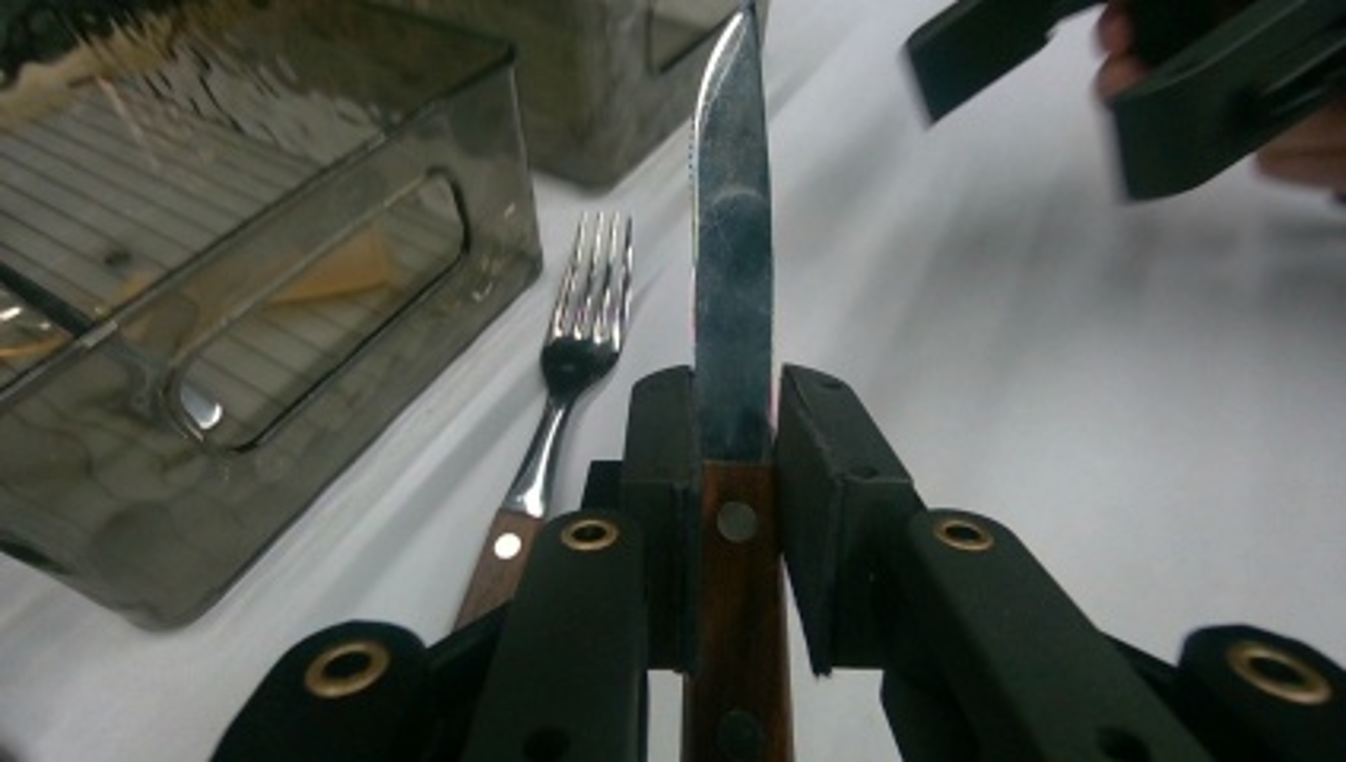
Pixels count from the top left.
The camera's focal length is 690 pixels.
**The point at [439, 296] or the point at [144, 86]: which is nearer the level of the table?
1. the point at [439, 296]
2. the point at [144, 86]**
2

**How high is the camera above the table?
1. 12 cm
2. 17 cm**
2

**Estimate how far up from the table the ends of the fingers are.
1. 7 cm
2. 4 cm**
1

